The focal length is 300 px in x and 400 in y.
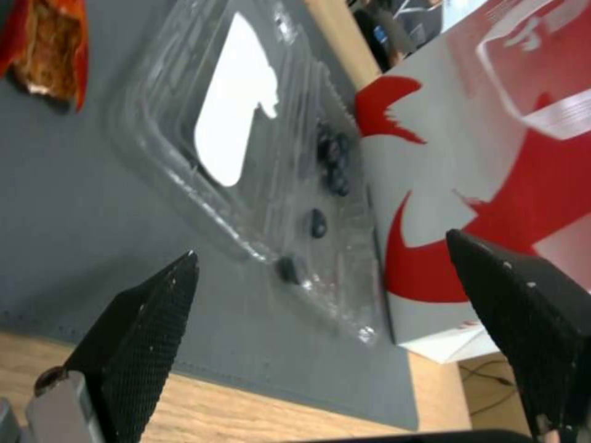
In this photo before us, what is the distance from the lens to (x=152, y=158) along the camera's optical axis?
0.424ft

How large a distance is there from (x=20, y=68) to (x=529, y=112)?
0.38m

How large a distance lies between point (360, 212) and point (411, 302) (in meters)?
0.10

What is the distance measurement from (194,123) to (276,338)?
0.10 meters

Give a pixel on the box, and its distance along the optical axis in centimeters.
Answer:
[265, 154], 19.9 centimeters

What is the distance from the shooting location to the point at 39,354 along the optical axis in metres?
0.08

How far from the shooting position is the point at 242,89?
0.20 m

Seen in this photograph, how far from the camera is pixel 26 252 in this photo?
86 mm

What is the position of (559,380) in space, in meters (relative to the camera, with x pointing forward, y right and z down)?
(0.068, 0.061, 0.027)

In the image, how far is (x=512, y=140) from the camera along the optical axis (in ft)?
0.97

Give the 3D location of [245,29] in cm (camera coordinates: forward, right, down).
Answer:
(22.5, -3.7, -11.1)

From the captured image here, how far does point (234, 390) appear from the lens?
132 mm

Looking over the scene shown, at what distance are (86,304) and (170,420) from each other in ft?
0.14

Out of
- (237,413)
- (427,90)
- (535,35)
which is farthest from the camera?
(427,90)

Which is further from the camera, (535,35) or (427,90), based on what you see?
(427,90)

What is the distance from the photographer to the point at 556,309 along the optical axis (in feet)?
0.23

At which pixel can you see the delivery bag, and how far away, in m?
(480, 154), 0.314 m

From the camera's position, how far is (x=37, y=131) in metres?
0.10

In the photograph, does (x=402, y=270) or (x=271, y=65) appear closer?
(x=271, y=65)
